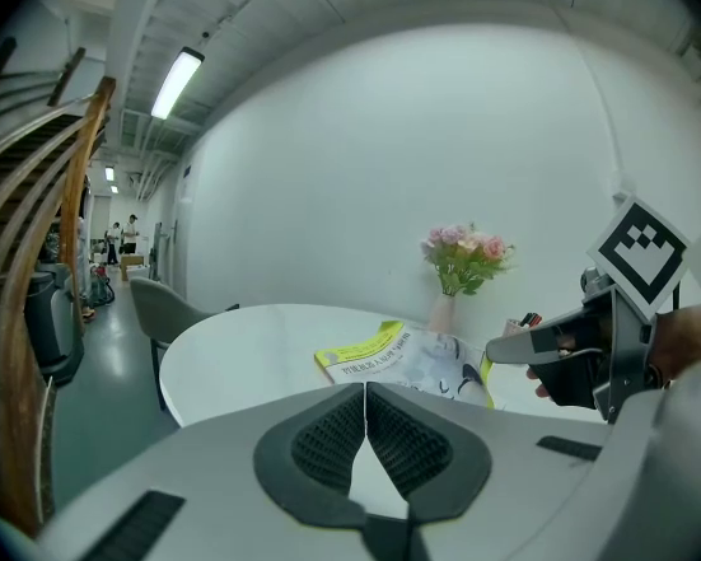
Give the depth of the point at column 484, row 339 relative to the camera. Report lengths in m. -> approximately 0.512 metres
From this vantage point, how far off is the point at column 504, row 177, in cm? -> approximately 46.4 centimetres
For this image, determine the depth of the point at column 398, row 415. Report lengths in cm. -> approximately 7.1 centimetres
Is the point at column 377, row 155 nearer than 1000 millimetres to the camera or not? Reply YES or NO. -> YES
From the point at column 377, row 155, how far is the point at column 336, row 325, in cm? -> approximately 65.3 centimetres
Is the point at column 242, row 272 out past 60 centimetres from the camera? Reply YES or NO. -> YES
